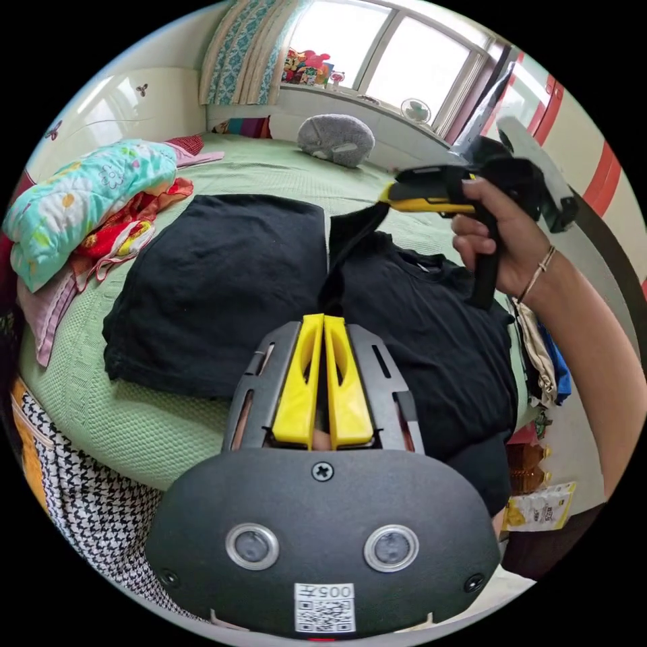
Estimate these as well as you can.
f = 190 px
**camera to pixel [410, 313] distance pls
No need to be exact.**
It's roughly 37 centimetres from the lens.

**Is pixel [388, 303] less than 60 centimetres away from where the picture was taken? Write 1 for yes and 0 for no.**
1

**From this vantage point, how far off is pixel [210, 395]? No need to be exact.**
That's 18 centimetres.

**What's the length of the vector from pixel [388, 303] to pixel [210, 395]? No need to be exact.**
Estimated: 33 centimetres.

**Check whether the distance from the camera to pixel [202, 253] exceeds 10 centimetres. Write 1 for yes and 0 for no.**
1

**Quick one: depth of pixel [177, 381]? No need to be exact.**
I'd say 18 centimetres.

